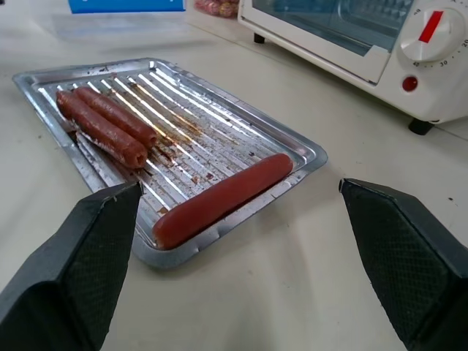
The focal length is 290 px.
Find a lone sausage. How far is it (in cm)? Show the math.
Pixel: (219, 196)
Endpoints: (213, 185), (230, 213)
Size in pixels = sqrt((230 - 213)^2 + (213 - 185)^2) = 33 px
Real size ≈ 1.7 cm
Distance = focal length * real size / size in pixels = 290 * 1.7 / 33 = 14.9 cm
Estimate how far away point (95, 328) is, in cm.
6.4
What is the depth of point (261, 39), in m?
0.45
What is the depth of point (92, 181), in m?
0.15
